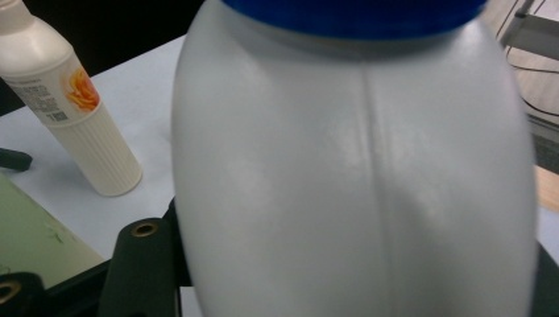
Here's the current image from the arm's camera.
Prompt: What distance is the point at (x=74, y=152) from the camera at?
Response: about 27.8 cm

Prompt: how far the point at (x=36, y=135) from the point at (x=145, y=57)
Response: about 22.8 cm

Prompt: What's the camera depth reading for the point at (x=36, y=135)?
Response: about 40.5 cm

